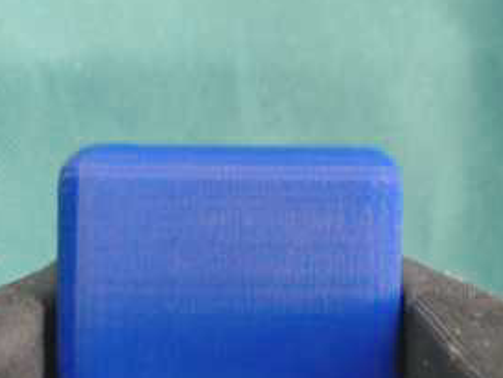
Operator: The blue block at (x=229, y=314) is how far from point (x=430, y=345)? Tell me briefly.
Robot: ~24 mm
Operator: which is nearer, point (x=146, y=347) or point (x=257, y=50)
Tell me briefly.
Robot: Point (x=146, y=347), by the look of it.
Operator: Report the depth value at the blue block at (x=229, y=314). Tell me briefly.
Robot: Looks like 133 mm.
Operator: Which is nearer to the camera, would you say: point (x=162, y=76) or point (x=430, y=345)? Tell me briefly.
Robot: Should be point (x=430, y=345).
Operator: For this image, determine the depth of point (x=262, y=344). Tell me briefly.
Robot: Its depth is about 133 mm.
Operator: Let me know the depth of point (x=341, y=8). Tell me briefly.
Robot: It's about 265 mm away.
Operator: Compute the norm of the vector from point (x=257, y=50) to point (x=126, y=268). Tell me briefly.
Robot: Close to 137 mm.
